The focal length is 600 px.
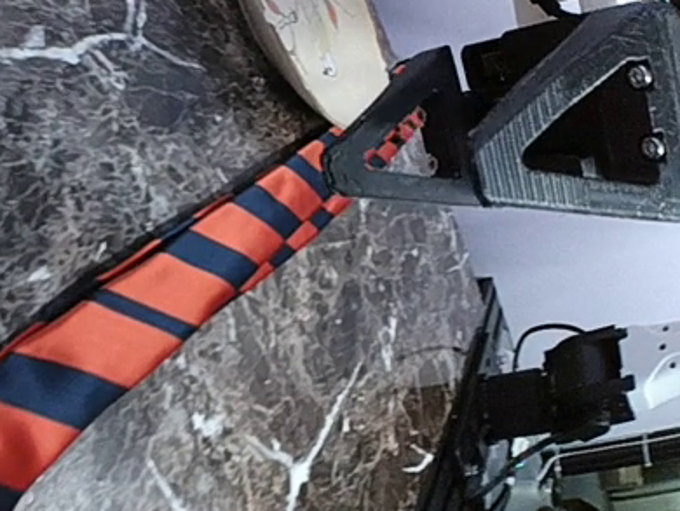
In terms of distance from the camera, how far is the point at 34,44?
190 mm

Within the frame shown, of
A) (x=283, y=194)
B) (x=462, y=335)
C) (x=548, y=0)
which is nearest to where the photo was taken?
(x=548, y=0)

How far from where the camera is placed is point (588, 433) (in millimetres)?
467

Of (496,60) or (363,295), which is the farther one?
(363,295)

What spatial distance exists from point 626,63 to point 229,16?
0.776ft

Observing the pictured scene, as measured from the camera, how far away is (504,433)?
1.693 feet

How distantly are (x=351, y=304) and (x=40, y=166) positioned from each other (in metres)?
0.223

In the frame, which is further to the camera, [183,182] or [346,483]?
[346,483]

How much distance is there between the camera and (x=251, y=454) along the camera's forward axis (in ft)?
0.825

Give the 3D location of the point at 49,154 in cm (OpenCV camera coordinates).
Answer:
(-10.1, -3.5, 18.9)

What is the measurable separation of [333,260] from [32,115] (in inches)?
8.33

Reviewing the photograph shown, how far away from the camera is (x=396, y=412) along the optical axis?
39.6 centimetres

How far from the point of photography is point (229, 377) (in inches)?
9.85

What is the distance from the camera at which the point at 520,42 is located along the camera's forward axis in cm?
20.0

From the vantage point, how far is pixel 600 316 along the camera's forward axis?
2.362ft

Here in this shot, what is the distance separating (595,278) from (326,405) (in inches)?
19.91

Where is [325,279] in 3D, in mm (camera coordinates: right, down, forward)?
(-9, 14, 346)
